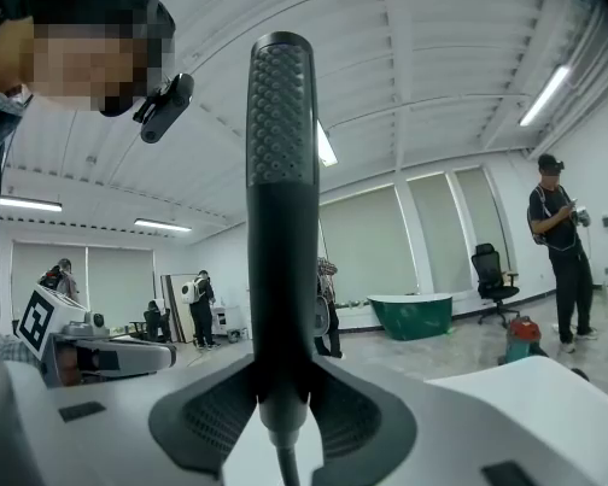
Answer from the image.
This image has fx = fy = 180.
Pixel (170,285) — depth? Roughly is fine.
about 13 ft
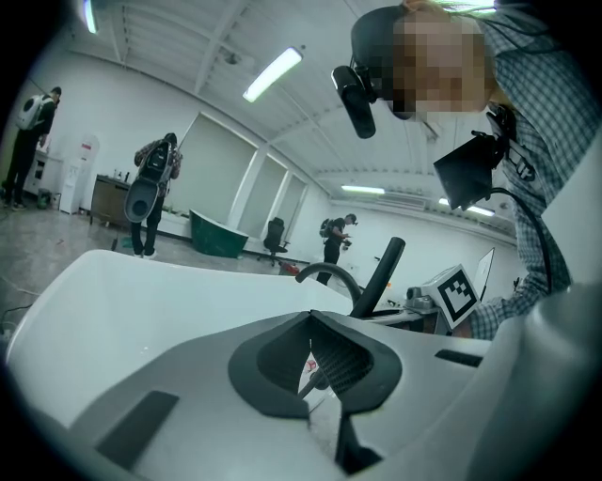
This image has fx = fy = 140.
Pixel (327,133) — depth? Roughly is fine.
about 8 ft
